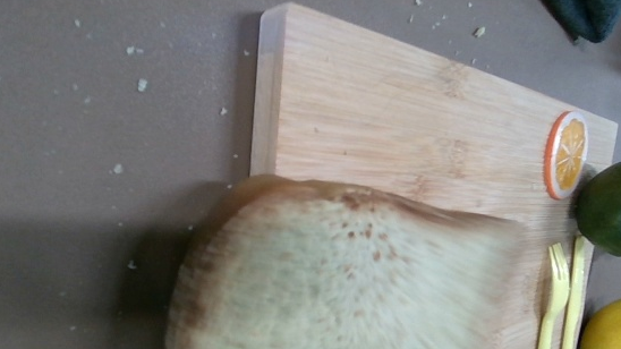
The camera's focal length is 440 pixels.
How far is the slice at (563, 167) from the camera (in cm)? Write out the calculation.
Physical size ≈ 5.9 cm
Opposite edges: (557, 199), (574, 111)
Apparent size = √((574 − 557)² + (199 − 111)²) = 90 px
Depth = focal length × physical size ÷ apparent size = 440 × 5.9 ÷ 90 = 28.8 cm
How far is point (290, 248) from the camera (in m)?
0.131
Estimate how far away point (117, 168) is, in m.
0.135
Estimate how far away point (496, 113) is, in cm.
23.5
